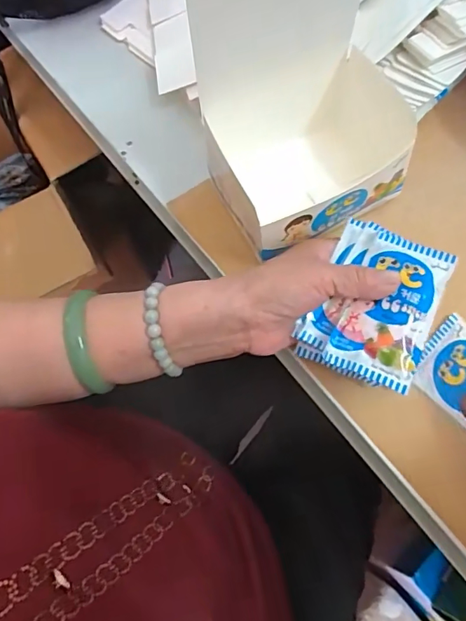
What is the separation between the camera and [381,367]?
319 mm

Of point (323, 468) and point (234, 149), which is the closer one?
point (234, 149)

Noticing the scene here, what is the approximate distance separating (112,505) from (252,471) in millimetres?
272

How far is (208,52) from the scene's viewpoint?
1.151 ft

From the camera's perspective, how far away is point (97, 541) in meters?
0.284

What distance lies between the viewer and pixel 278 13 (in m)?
0.331

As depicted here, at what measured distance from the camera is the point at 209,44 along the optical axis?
342mm

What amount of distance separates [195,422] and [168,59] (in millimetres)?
408

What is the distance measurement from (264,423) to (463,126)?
38.5 cm

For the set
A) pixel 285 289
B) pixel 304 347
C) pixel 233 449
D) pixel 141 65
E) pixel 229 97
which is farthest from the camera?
pixel 233 449

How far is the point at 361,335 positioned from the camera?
1.072 feet

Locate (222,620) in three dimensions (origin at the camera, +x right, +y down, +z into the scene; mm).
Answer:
(-6, 184, 307)

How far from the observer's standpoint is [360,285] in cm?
32.2

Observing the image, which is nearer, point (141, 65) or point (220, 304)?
point (220, 304)

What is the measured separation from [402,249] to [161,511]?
0.809 ft

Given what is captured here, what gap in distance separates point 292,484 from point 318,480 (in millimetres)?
29

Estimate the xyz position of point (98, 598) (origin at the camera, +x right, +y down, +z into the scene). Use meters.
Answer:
(-0.067, 0.143, 0.257)

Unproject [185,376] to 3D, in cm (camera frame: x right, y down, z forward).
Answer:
(-5.6, 7.7, 58.4)

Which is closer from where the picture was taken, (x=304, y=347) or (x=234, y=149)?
(x=304, y=347)

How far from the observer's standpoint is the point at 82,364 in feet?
1.148

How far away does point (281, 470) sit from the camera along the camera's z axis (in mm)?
552

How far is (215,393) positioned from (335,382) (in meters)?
0.244

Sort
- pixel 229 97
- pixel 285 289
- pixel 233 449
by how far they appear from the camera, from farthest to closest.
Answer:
1. pixel 233 449
2. pixel 229 97
3. pixel 285 289
